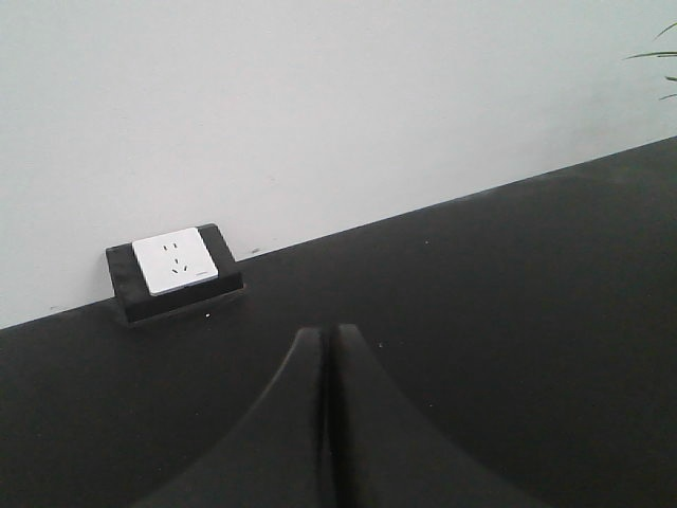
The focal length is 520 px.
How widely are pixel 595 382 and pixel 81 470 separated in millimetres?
430

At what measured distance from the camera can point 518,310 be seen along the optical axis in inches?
22.62

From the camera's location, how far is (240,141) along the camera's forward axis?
2.356 feet

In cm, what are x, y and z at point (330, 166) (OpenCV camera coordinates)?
(0.7, -10.4, 80.6)

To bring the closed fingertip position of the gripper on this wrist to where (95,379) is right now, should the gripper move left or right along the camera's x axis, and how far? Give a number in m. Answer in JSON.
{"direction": "left", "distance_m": 0.230}

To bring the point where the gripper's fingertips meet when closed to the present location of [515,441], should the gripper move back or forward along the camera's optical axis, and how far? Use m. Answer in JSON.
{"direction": "forward", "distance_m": 0.278}

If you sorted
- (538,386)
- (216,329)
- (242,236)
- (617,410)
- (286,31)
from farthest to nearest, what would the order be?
(242,236)
(286,31)
(216,329)
(538,386)
(617,410)

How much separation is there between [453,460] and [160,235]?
2.170 ft

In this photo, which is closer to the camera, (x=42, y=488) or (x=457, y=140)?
(x=42, y=488)

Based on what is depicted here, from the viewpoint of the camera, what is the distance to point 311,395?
0.09m

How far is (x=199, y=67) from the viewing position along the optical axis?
658mm

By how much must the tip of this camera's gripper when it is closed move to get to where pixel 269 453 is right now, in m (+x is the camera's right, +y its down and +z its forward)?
(-0.008, -0.001, -0.052)

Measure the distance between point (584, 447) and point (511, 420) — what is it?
0.177 feet

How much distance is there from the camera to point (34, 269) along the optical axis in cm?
63.4

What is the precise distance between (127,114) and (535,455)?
56.0cm

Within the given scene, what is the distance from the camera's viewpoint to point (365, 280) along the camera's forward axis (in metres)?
0.67

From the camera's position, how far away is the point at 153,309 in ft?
2.06

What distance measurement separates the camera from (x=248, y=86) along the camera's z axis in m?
0.70

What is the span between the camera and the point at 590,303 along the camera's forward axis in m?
0.58

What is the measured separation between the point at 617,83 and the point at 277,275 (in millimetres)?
873

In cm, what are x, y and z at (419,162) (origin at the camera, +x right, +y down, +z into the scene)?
(16.1, -12.3, 89.6)

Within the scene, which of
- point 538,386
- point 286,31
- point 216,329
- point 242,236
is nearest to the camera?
point 538,386

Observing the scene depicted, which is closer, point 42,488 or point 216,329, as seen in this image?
point 42,488

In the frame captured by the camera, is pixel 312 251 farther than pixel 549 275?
Yes

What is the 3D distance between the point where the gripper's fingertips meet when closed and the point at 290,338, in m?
0.45

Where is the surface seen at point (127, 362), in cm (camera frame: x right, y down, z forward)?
(-20.7, 13.4, 54.4)

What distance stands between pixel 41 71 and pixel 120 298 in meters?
0.27
